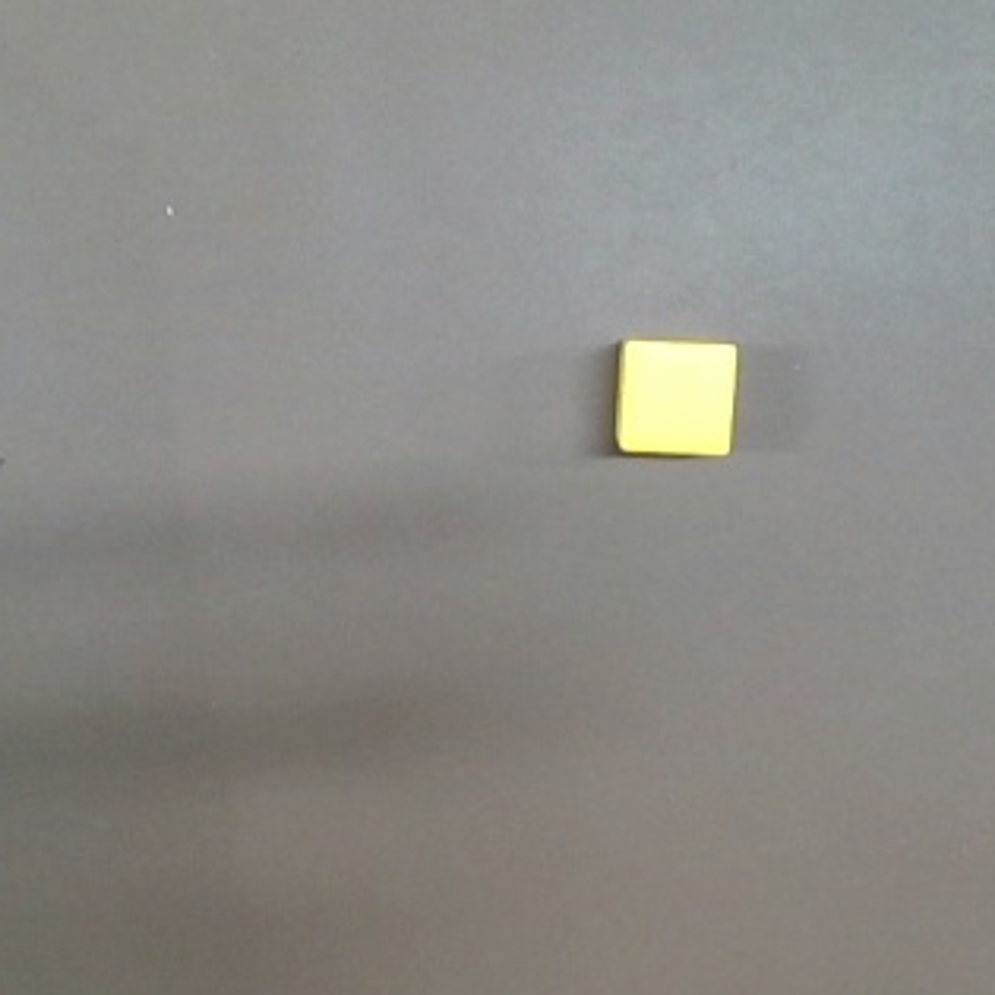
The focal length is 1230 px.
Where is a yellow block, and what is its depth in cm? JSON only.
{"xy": [680, 383], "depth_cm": 55.6}
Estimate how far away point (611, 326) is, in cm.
59.0
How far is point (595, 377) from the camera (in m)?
0.595
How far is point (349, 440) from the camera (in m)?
0.606
